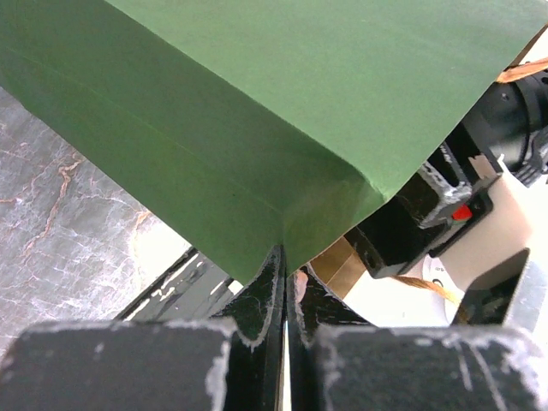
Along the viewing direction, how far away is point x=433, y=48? approx. 12.7 centimetres
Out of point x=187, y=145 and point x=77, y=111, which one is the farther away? point x=77, y=111
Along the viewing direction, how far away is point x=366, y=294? approx. 49.3 centimetres
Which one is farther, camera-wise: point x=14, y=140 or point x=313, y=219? point x=14, y=140
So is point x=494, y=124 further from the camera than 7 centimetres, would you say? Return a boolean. true
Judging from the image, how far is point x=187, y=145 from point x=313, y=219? approx. 5.7 centimetres
